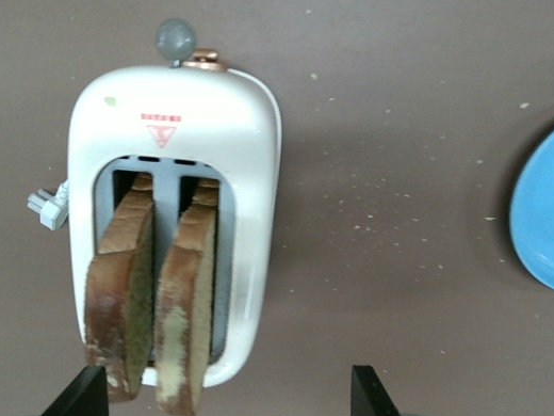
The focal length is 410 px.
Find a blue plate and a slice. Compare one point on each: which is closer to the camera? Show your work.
Blue plate: pixel (553, 202), depth ≈ 40.1 cm
Slice: pixel (119, 285), depth ≈ 20.0 cm
Compare the depths: 20.0 < 40.1
Answer: slice
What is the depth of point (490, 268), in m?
0.43
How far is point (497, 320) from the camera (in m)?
0.45
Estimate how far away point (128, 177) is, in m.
0.27
